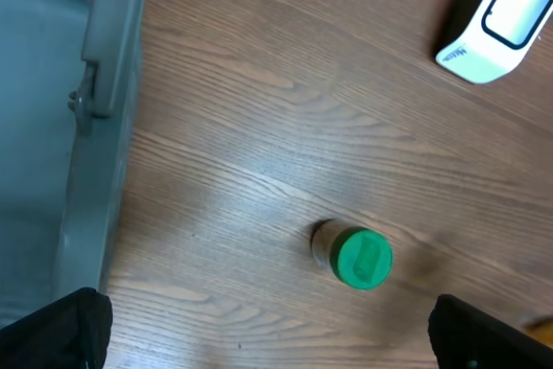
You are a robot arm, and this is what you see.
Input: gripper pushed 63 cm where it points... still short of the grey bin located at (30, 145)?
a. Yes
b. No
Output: b
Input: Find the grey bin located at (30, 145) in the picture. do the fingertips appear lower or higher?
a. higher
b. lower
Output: b
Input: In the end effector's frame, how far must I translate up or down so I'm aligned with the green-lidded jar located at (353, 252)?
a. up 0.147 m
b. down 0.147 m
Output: b
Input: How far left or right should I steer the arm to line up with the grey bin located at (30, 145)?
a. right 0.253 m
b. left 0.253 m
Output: b
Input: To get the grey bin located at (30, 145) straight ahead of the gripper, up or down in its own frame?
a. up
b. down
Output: b
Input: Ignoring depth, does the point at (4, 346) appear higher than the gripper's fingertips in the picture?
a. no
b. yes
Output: a
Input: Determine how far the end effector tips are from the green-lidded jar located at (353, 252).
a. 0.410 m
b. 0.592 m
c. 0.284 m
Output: c
